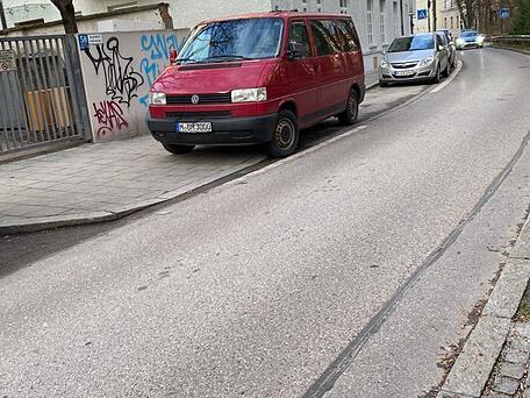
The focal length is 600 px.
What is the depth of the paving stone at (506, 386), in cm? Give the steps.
Endpoints: (491, 386), (518, 386)
Real span ≈ 12.8 cm
Span in pixels = 518 − 491 = 27 px
Distance = focal length × real span ÷ span in pixels = 600 × 12.8 ÷ 27 = 284.4 cm
